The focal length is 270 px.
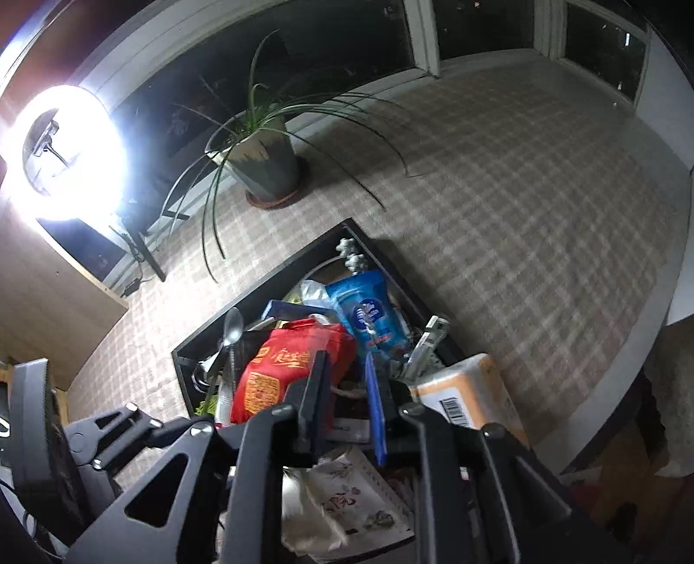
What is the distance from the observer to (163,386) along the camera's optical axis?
333 mm

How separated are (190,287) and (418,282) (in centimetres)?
36.2

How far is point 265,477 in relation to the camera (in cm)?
5.0

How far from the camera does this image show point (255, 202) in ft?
1.419

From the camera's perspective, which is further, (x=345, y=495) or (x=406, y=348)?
(x=406, y=348)

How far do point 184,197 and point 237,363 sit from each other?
0.455 m

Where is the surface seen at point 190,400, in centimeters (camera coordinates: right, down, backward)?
(-20.0, 14.0, -27.8)

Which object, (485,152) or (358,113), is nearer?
(485,152)

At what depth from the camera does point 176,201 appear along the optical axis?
519mm

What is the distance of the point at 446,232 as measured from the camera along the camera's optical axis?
334 mm

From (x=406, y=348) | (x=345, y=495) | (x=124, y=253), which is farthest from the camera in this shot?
(x=124, y=253)

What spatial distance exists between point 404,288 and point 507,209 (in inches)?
8.69

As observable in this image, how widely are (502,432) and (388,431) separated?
3.6 centimetres

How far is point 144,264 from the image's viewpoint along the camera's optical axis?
0.466 m

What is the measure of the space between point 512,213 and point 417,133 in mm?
241

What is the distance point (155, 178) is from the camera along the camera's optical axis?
464 millimetres

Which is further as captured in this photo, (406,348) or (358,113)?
(358,113)

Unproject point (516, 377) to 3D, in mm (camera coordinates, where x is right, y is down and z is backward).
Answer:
(188, 96, -242)

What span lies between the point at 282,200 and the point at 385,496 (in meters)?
0.437

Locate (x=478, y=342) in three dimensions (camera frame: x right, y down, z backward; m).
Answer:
(0.147, 0.058, -0.269)

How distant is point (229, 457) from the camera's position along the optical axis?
0.063m

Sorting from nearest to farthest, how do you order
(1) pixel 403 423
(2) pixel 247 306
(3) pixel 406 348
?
(1) pixel 403 423 < (3) pixel 406 348 < (2) pixel 247 306

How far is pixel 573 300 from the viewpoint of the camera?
25.4 cm
